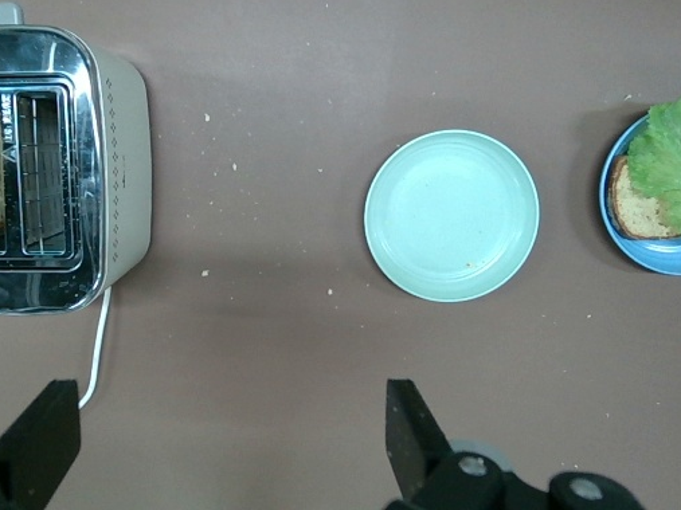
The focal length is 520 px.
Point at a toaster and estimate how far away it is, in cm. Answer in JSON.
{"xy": [109, 188], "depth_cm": 45.0}
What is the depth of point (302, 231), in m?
0.615
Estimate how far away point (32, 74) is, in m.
0.424
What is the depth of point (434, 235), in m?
0.603
